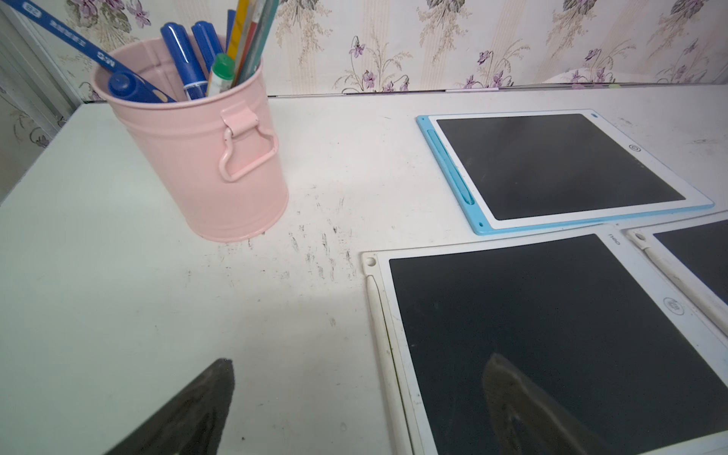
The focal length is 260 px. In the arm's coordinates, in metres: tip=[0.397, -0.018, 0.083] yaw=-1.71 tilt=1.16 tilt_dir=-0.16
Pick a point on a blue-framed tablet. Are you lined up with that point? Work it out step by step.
Blue-framed tablet: pixel (542, 169)
Where the gripper would land, going straight down: (353, 399)
Gap right in the image ≈ 0.216 m
Gap up in the image ≈ 0.212 m
Image right, in the arm's axes = (cos(yaw), sin(yaw)) = (cos(-1.71), sin(-1.71)) = (-0.139, -0.990)
Image up, in the arm's axes = (-sin(yaw), cos(yaw)) = (0.990, -0.139)
Move = gap right × image right + gap up × image up = 0.216 × (-0.139, -0.990) + 0.212 × (0.990, -0.139) = (0.180, -0.243) m
Goal = tip + move = (0.397, -0.018) + (0.180, -0.243) = (0.577, -0.261) m
Length of the move = √(0.180² + (-0.243)²) = 0.302 m
Lined up (within 0.02 m)? 0.302 ≥ 0.02, so no
